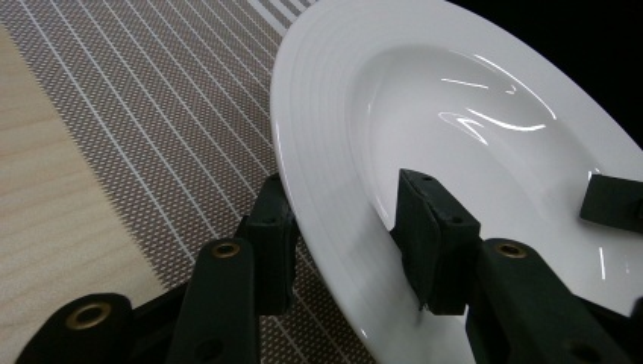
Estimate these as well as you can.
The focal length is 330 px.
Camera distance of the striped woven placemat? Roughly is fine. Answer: About 0.16 m from the camera.
